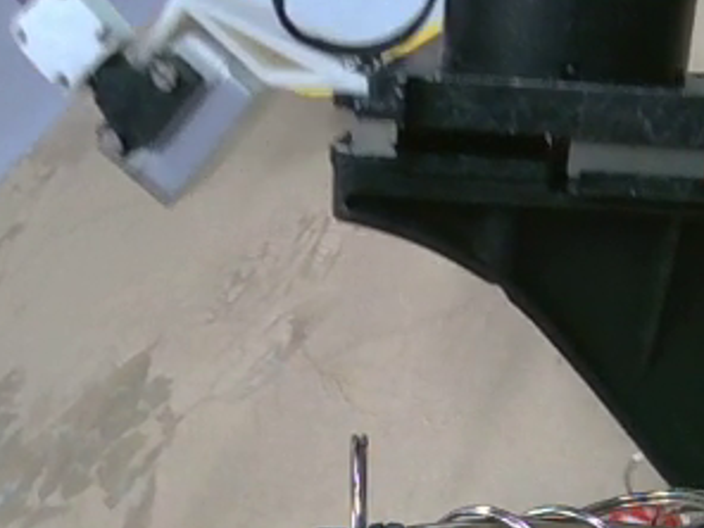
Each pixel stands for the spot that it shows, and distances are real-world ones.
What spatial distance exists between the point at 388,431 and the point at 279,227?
0.548 ft

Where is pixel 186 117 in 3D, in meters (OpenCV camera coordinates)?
(-0.037, -0.032, 0.238)

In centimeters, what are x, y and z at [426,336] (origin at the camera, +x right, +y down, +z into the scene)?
(3.0, 2.9, 39.6)

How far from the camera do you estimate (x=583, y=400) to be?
336 millimetres

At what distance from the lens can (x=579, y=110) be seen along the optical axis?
0.683 ft

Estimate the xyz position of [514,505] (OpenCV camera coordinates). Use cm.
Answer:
(5.3, 7.8, 32.0)

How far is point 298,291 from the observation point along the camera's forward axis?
458mm

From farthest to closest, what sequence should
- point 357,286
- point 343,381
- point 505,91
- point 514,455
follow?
point 357,286 → point 343,381 → point 514,455 → point 505,91

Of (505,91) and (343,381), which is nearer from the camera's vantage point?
(505,91)

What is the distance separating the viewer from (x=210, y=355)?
0.454 m

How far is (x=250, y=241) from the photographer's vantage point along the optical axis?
509 millimetres

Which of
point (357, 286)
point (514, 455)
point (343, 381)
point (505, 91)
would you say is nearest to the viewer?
point (505, 91)

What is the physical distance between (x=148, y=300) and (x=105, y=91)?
0.287 metres

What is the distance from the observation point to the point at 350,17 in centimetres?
51.9

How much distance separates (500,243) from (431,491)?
130 millimetres

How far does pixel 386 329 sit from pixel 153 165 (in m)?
0.185

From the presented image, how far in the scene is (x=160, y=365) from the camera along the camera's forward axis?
465mm

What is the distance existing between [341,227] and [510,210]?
9.86 inches

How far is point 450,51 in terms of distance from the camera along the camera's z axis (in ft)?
0.765

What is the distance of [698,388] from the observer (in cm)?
24.5

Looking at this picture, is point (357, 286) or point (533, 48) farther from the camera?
point (357, 286)

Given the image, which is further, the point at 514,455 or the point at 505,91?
the point at 514,455

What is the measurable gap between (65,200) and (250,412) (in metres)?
0.285
